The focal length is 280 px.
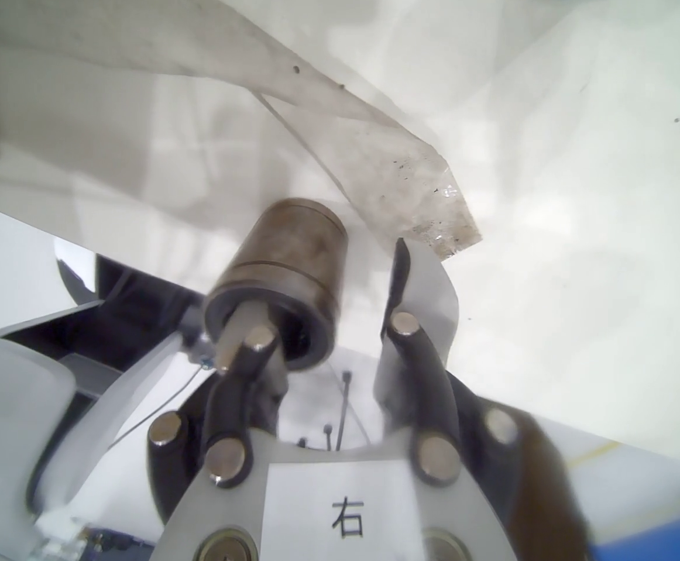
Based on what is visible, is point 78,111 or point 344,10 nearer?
point 344,10

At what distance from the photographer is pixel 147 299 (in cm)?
67.8

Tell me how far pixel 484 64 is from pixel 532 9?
0.022 metres

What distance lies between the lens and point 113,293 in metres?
0.669

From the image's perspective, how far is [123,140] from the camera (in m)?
0.129

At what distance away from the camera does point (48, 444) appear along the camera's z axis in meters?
0.311

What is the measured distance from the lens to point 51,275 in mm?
766

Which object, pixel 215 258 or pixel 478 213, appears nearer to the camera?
pixel 478 213

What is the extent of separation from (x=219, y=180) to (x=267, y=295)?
3.14 inches

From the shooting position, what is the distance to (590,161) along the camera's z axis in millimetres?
117

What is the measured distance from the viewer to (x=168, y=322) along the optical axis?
70.2cm

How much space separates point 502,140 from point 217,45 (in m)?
0.122

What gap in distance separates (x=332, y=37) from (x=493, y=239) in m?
0.118

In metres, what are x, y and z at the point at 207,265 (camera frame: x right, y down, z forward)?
(-0.084, -0.009, 0.175)

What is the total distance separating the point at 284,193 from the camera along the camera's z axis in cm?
14.1

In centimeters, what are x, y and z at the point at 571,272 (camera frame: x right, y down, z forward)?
(13.0, -0.4, 15.4)
